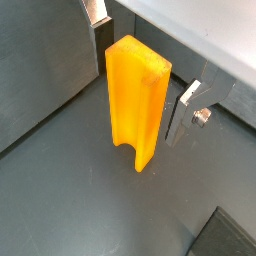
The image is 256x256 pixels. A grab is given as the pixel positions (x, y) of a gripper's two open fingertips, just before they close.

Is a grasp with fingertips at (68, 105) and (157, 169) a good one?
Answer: No

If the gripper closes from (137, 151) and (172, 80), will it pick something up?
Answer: Yes

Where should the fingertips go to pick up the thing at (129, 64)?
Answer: [[101, 71], [180, 122]]

